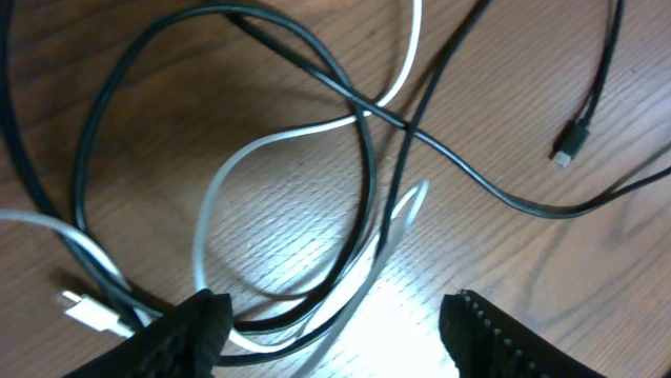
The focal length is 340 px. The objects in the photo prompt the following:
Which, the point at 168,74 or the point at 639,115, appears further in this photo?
the point at 639,115

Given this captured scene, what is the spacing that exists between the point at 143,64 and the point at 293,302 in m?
0.126

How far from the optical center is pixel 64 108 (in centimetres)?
13.0

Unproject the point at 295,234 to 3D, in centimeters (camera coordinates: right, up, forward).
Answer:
(-2.0, -2.2, 16.7)

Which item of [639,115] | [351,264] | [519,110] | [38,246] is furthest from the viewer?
[639,115]

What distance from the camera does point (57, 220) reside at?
0.129 metres

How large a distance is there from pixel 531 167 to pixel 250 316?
0.183m

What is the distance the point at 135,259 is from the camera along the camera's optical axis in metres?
0.146

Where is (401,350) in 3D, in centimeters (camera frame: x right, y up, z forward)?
(3.8, -9.3, 19.7)

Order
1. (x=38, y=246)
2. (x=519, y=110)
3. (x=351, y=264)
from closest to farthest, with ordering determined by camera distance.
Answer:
(x=38, y=246)
(x=351, y=264)
(x=519, y=110)

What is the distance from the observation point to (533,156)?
20.7 cm

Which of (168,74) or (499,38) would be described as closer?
(168,74)

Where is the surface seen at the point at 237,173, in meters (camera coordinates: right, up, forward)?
(-0.044, 0.007, 0.154)

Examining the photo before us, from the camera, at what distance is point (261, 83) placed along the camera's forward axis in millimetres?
152

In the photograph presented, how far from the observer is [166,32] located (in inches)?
5.41

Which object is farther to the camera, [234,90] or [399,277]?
[399,277]

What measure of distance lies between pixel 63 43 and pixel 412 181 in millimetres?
162

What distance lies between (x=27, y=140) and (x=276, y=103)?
0.312 ft

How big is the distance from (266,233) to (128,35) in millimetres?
99

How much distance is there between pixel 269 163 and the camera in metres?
0.158

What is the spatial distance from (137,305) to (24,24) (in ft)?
0.375

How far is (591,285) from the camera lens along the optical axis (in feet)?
0.793

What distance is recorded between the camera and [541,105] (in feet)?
0.667
